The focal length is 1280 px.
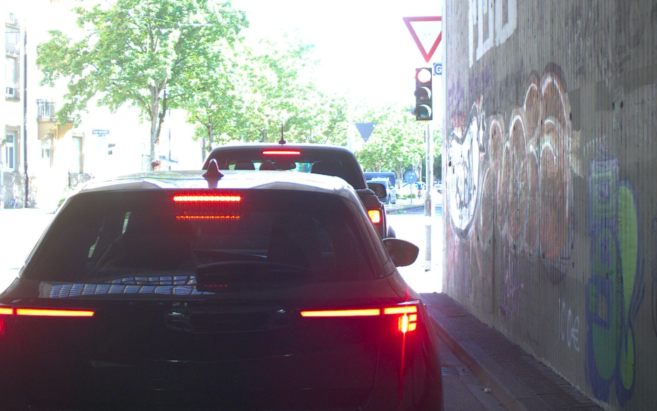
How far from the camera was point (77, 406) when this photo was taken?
14.3 ft

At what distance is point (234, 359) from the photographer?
425cm

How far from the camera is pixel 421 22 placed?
19.6 metres

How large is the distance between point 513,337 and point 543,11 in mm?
3054

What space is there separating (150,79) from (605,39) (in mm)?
51656

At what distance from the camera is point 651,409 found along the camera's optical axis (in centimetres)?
687

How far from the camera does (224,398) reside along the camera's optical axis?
167 inches

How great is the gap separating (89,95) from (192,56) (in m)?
9.48

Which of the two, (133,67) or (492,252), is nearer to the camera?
(492,252)

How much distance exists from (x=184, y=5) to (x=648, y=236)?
1886 inches

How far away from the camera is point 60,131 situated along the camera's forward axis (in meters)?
62.0

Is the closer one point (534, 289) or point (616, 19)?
point (616, 19)

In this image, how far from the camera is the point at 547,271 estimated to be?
9.86 m

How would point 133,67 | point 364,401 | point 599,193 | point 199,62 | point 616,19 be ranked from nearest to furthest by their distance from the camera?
point 364,401
point 616,19
point 599,193
point 133,67
point 199,62

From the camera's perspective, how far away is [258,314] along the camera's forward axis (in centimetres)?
431

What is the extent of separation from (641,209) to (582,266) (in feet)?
4.92

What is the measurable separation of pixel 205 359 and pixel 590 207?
4.64 metres

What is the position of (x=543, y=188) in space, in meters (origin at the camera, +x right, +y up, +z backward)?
(1.68, 0.13, -10.01)

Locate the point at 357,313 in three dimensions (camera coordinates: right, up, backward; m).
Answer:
(0.10, -0.37, -4.44)

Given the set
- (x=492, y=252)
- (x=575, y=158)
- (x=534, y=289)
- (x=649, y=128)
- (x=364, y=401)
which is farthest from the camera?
(x=492, y=252)

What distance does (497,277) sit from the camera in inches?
483

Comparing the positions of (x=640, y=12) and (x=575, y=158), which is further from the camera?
(x=575, y=158)

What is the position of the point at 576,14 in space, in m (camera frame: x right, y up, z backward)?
(1.70, 1.30, -8.78)
